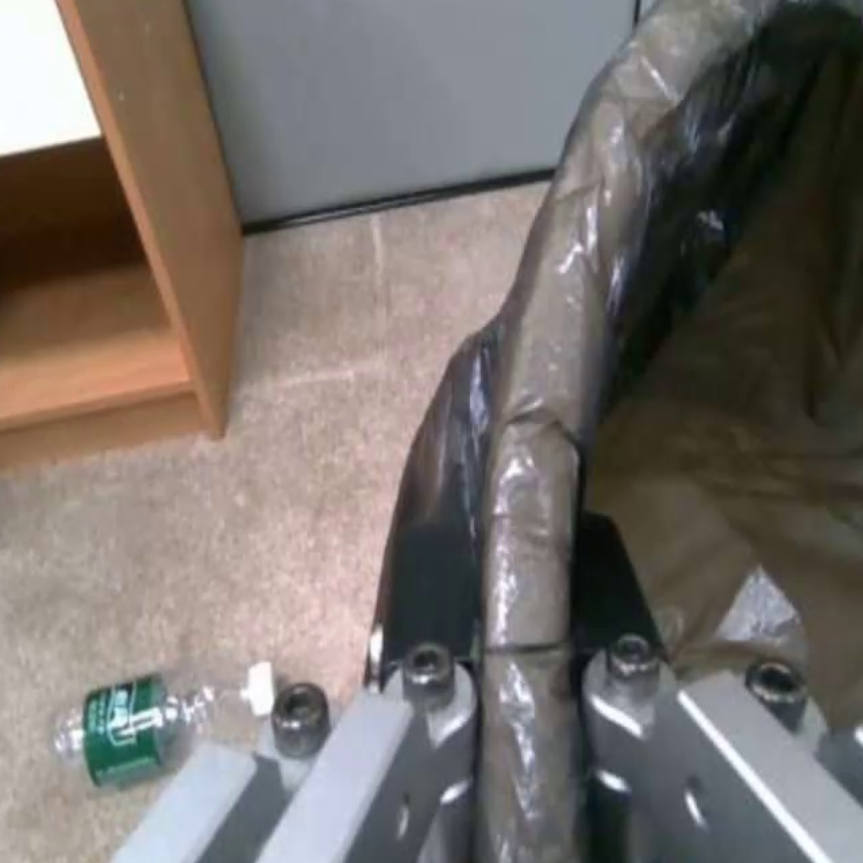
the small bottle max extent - 13.4 cm
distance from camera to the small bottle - 54.2 cm
